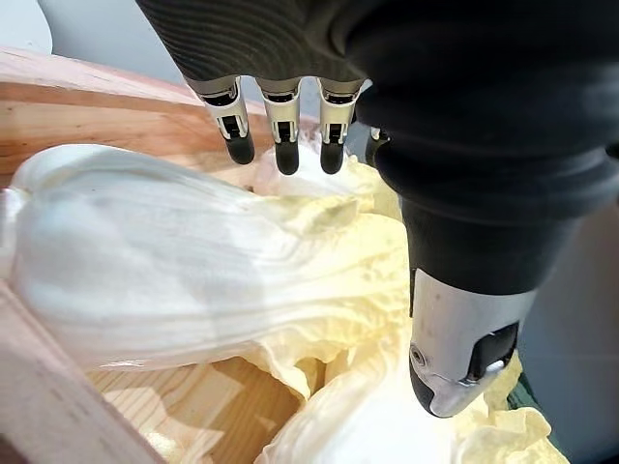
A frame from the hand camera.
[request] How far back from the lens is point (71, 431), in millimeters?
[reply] 60
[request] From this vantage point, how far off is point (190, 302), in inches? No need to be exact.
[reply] 4
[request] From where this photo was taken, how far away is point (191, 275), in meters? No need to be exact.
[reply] 0.11
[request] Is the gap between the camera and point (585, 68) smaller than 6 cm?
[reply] Yes
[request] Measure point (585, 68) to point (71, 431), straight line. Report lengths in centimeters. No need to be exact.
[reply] 11
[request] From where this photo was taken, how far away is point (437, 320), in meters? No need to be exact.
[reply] 0.08
